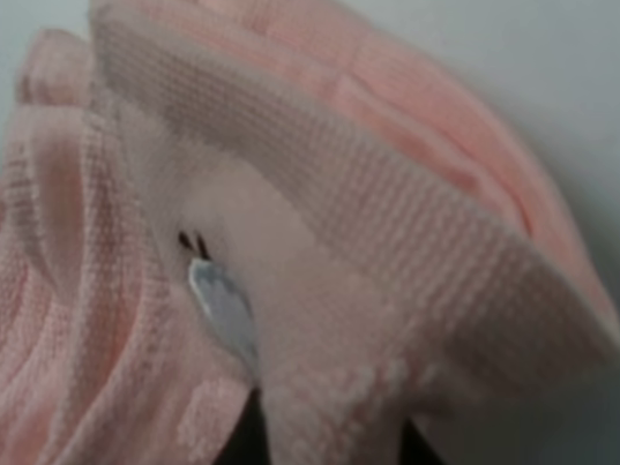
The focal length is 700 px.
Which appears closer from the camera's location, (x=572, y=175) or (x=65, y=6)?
(x=572, y=175)

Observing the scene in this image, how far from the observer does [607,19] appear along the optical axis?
11.8cm

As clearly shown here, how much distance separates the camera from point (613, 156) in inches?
4.73

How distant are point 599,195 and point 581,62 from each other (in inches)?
0.89

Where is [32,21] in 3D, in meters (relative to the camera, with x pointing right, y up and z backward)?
(-0.070, 0.053, -0.178)

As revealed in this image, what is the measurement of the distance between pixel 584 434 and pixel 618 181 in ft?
0.15

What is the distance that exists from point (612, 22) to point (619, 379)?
60mm

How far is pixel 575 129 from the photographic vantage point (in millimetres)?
122

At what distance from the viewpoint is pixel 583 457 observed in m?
0.13

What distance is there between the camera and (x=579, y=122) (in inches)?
4.80

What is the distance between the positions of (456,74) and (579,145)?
0.080 ft

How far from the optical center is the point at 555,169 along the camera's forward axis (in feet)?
0.41

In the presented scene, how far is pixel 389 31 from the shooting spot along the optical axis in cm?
13.4

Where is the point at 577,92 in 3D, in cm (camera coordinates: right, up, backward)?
(4.6, 2.4, -12.2)

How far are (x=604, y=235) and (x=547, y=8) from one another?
0.131 feet

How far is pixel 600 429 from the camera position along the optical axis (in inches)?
4.97

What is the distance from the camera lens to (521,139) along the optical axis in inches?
4.80

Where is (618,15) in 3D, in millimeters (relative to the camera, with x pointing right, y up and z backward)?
(50, 35, -117)
